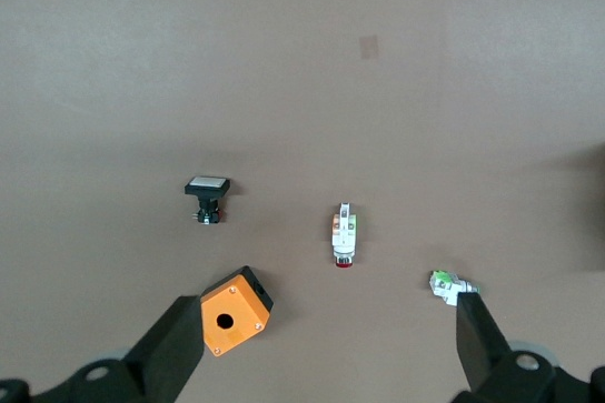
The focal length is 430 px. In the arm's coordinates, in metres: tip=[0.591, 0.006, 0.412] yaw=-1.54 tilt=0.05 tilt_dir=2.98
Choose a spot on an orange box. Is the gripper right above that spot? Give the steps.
Orange box: pixel (236, 305)
Going straight down, the gripper lands at: (354, 145)
Error right in the image ≈ -0.150 m
Error up in the image ≈ -0.190 m
Image right, in the arm's axes = (cos(yaw), sin(yaw)) = (cos(-1.54), sin(-1.54)) = (0.031, -1.000)
Image up, in the arm's axes = (-sin(yaw), cos(yaw)) = (1.000, 0.031)
Move = error right × image right + error up × image up = -0.150 × (0.031, -1.000) + (-0.190) × (1.000, 0.031) = (-0.195, 0.144) m
Target = tip + move = (0.591, 0.006) + (-0.195, 0.144) = (0.396, 0.150) m
Distance to move = √((-0.195)² + 0.144²) = 0.242 m
Lined up (within 0.02 m)? 0.242 ≥ 0.02, so no
